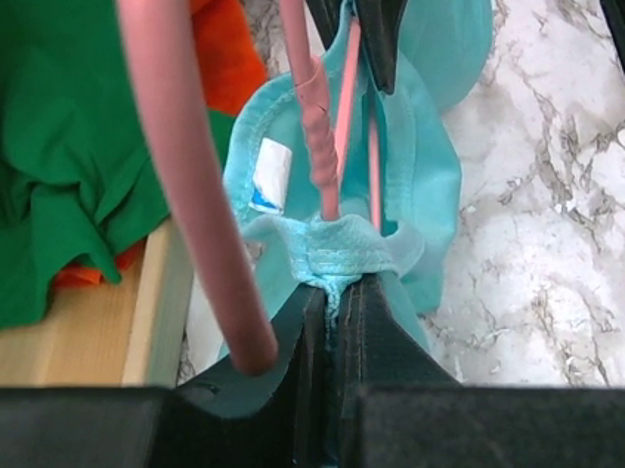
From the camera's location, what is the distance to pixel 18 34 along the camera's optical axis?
391 mm

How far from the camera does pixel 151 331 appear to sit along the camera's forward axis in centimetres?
38.8

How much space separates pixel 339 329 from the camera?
0.107m

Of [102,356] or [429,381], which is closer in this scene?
[429,381]

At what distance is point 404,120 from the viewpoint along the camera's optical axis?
0.237m

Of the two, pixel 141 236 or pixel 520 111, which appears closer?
pixel 141 236

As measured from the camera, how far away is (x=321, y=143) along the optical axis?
5.70 inches

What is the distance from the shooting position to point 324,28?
21.5cm

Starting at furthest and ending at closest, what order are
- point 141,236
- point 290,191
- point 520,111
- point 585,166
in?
point 520,111 → point 585,166 → point 141,236 → point 290,191

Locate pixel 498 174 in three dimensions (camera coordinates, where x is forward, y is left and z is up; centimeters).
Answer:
(45.7, -15.1, 4.8)

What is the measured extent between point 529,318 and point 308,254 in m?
0.314

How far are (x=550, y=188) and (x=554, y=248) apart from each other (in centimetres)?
5.3

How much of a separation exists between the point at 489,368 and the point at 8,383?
34.2 centimetres

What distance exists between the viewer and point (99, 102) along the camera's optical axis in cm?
42.1

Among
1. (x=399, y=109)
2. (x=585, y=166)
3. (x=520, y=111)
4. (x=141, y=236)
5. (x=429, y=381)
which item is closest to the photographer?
(x=429, y=381)

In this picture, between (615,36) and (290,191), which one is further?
(615,36)

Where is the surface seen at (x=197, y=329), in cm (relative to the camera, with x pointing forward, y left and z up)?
(43.9, 8.4, -7.0)

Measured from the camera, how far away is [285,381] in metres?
0.081

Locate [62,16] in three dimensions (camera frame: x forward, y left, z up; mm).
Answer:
(379, 159, 139)

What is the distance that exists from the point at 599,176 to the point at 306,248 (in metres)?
0.387

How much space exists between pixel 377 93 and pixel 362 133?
0.055ft

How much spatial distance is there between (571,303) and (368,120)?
260 mm

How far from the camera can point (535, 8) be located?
0.531 m
